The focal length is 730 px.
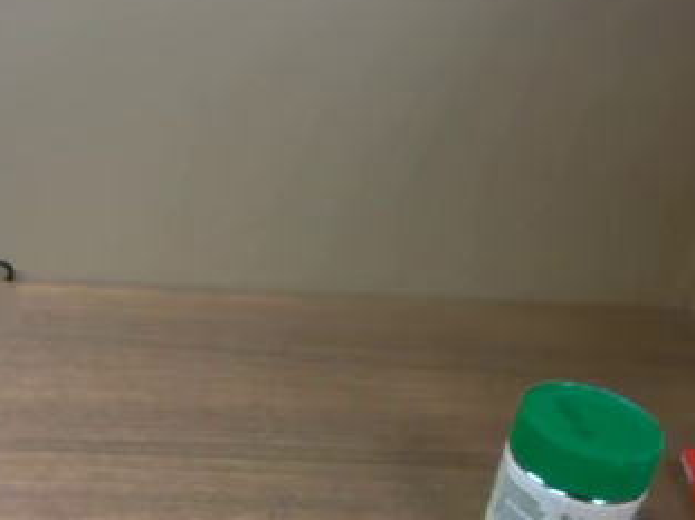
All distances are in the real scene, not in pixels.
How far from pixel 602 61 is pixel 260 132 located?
0.29 m

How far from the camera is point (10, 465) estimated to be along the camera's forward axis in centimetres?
37.7

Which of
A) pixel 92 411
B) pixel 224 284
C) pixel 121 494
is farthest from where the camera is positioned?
pixel 224 284

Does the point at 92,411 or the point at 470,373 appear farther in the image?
the point at 470,373

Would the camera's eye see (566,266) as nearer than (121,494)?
No

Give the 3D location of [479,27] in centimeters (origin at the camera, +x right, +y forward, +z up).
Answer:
(10.2, 59.1, 18.1)

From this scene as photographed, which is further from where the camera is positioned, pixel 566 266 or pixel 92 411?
pixel 566 266

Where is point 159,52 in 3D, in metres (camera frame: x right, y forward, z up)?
(-0.142, 0.550, 0.156)

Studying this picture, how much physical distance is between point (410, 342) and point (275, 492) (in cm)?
22.0

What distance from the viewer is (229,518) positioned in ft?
1.20

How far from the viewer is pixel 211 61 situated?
560mm

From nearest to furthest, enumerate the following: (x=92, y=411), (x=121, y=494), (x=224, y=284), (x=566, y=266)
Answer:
(x=121, y=494) → (x=92, y=411) → (x=224, y=284) → (x=566, y=266)

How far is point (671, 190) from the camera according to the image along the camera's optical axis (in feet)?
2.22

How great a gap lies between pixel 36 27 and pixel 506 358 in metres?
0.43

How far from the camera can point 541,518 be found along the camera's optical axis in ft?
1.12

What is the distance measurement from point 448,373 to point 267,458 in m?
0.18

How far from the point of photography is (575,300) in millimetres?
704

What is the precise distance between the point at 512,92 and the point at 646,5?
0.12 m

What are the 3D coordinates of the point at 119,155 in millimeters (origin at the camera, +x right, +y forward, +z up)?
(-182, 571, 83)

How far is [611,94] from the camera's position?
0.63 metres

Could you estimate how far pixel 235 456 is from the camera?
41.5cm

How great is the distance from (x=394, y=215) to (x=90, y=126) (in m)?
0.26

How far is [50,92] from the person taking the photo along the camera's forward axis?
544 millimetres
